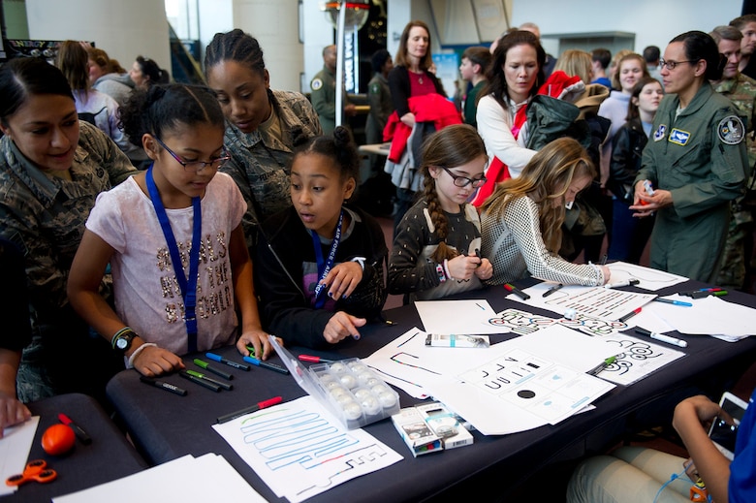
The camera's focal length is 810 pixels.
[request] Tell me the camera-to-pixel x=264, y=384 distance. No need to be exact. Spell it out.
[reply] one hundred sixty-four centimetres
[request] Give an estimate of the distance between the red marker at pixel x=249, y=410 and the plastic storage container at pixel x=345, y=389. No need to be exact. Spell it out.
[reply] nineteen centimetres
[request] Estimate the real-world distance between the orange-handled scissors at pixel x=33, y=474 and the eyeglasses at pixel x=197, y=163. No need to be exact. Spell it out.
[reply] sixty-nine centimetres
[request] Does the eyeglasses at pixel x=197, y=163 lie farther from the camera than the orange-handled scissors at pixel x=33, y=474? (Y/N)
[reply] Y
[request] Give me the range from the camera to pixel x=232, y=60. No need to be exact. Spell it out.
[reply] one hundred ninety-three centimetres
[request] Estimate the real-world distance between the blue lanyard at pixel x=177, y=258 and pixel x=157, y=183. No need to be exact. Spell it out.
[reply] seventeen centimetres
